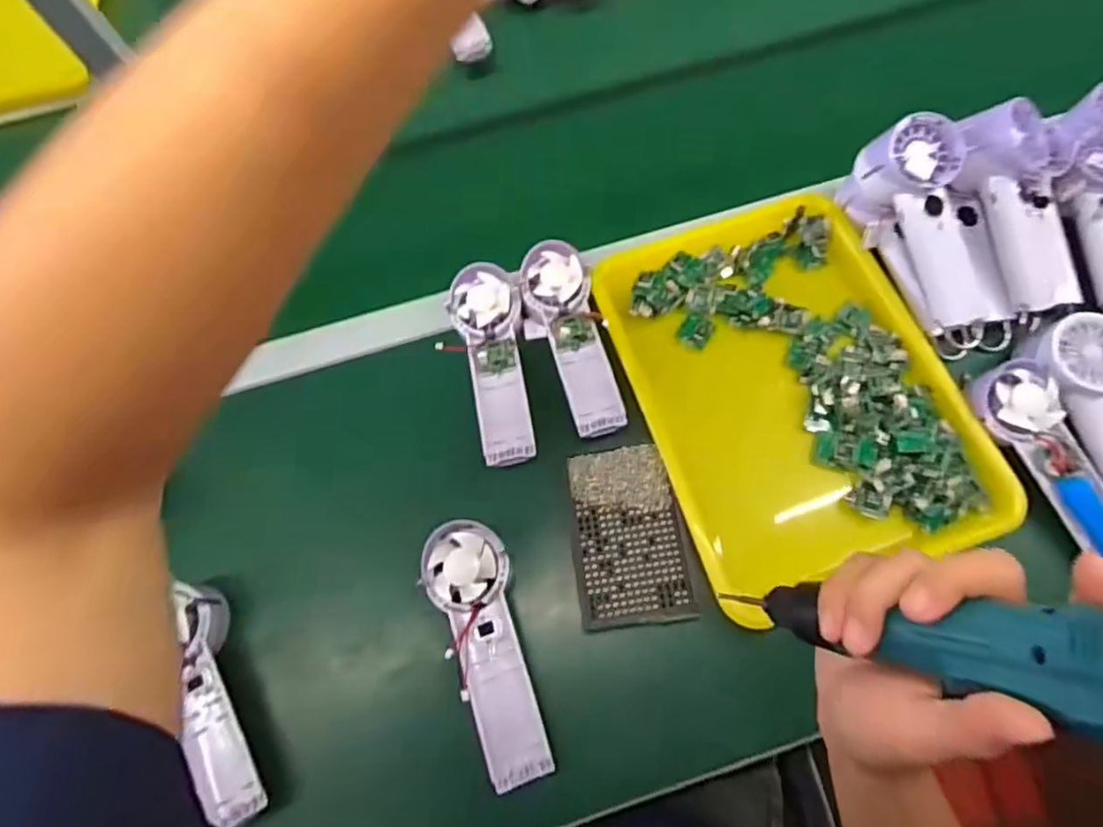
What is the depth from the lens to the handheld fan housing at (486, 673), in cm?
46.9
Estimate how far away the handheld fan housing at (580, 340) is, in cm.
57.2
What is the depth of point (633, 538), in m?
0.508
